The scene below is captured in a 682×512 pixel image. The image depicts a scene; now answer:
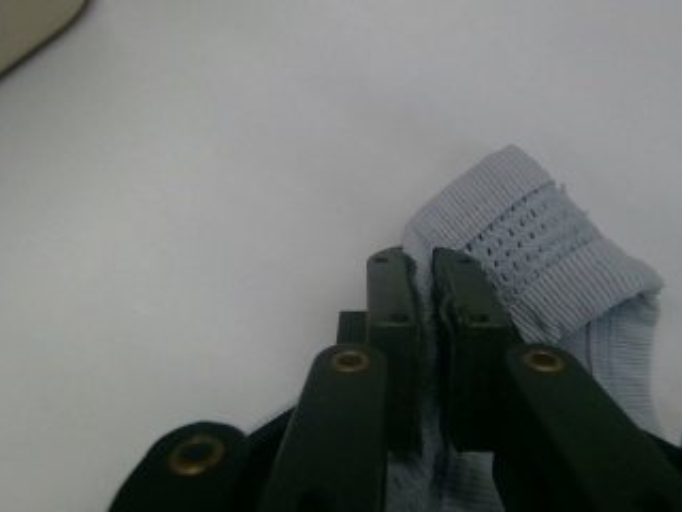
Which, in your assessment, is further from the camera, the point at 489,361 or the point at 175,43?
the point at 175,43

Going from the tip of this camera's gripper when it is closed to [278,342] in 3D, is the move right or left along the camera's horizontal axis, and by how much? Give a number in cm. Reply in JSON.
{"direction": "left", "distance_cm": 3.3}

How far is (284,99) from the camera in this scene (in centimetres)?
14.4

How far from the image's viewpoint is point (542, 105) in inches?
5.29

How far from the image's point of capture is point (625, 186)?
0.401 ft

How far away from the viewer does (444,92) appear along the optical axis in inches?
5.50

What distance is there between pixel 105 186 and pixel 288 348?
2.88 inches

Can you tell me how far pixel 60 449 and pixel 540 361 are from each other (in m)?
0.109

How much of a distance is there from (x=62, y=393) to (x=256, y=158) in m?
0.078

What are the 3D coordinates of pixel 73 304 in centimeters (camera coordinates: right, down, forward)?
(-6.9, 1.3, 12.6)

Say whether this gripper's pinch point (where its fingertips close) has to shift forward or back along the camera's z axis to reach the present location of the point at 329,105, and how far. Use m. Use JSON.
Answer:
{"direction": "forward", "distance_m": 0.031}

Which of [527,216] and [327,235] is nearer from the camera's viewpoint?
[527,216]

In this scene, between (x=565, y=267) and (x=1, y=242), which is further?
(x=1, y=242)

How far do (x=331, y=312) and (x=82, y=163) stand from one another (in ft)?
0.289

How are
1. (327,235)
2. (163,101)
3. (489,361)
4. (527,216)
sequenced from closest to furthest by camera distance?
(489,361) → (527,216) → (327,235) → (163,101)

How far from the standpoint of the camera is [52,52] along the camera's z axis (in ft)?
0.523

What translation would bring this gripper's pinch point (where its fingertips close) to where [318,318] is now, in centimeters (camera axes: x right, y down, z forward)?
(-2.3, 0.9, 0.6)

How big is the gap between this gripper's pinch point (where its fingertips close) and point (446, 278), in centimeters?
2.3

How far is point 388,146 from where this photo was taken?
134 mm

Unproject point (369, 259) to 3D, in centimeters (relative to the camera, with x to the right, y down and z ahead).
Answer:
(0.7, 0.1, 10.9)

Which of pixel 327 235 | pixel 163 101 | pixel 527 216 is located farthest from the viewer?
pixel 163 101

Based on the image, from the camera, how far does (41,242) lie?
0.134 m

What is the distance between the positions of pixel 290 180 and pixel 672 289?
0.104m

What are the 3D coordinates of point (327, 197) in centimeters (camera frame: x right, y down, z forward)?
(-0.4, -1.6, 13.0)

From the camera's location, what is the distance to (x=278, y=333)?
0.117m

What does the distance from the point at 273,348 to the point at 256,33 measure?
0.344 ft

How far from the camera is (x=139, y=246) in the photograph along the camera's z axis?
5.12 inches
